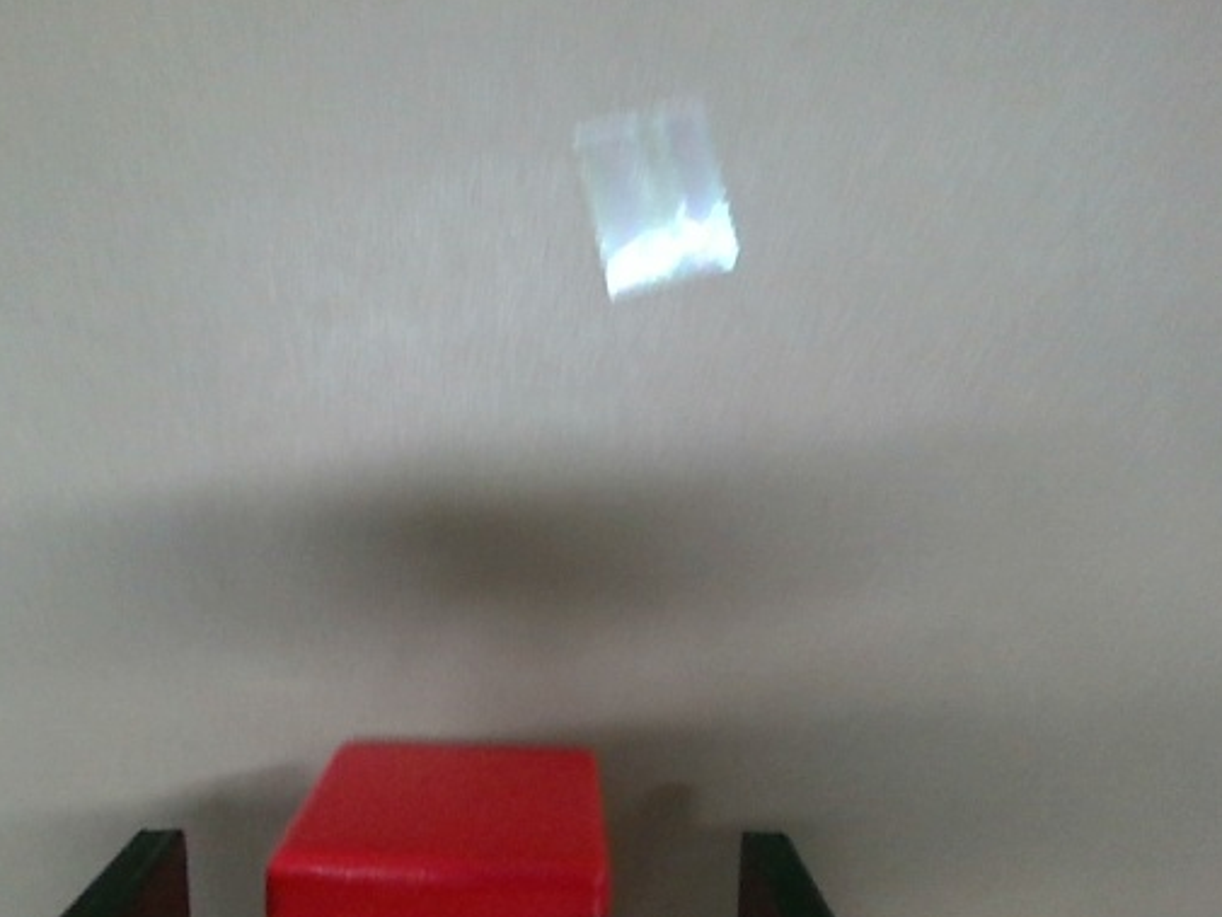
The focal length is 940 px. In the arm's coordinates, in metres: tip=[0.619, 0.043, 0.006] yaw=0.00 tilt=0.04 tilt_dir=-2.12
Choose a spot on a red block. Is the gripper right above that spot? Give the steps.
Red block: at (439, 901)
Going straight down, the gripper lands at: (466, 853)
Gap right in the image: about -0.001 m
Gap up in the image: about 0.009 m (measured in the arm's xy plane; from this camera angle, the point appears below the landing spot)
Image right, in the arm's axes = (cos(yaw), sin(yaw)) = (cos(0.00), sin(0.00)) = (1.000, 0.000)
Image up, in the arm's axes = (-sin(yaw), cos(yaw)) = (0.000, 1.000)
Move = gap right * image right + gap up * image up = -0.001 * (1.000, 0.000) + 0.009 * (0.000, 1.000) = (-0.001, 0.009) m
Target = tip + move = (0.619, 0.043) + (-0.001, 0.009) = (0.618, 0.052) m
Length of the move = sqrt((-0.001)^2 + 0.009^2) = 0.009 m
Lined up (within 0.02 m)? 0.009 < 0.02, so yes
